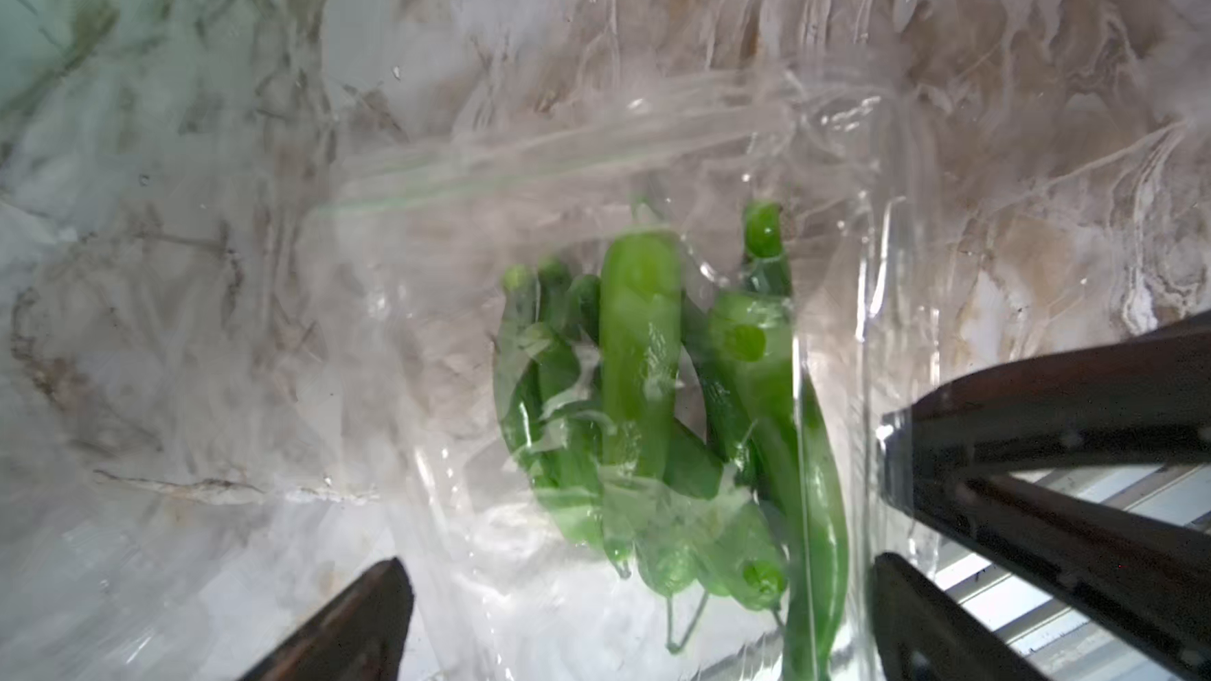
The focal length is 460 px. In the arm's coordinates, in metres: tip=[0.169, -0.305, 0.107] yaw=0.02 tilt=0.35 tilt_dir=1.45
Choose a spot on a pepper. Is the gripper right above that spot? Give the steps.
Pepper: pixel (819, 544)
Going straight down, the gripper lands at: (629, 417)
Offset right in the picture ≈ 0.051 m
Offset up in the picture ≈ -0.012 m
Picture right, in the arm's axes = (cos(yaw), sin(yaw)) = (cos(0.02), sin(0.02)) = (1.000, 0.020)
Picture up, in the arm's axes = (-sin(yaw), cos(yaw)) = (-0.020, 1.000)
Move = offset right × picture right + offset up × picture up = 0.051 × (1.000, 0.020) + (-0.012) × (-0.020, 1.000) = (0.051, -0.011) m
Goal = tip + move = (0.169, -0.305) + (0.051, -0.011) = (0.220, -0.316) m
Length of the move = √(0.051² + (-0.011)²) = 0.052 m
Lined up (within 0.02 m)? 0.052 ≥ 0.02, so no
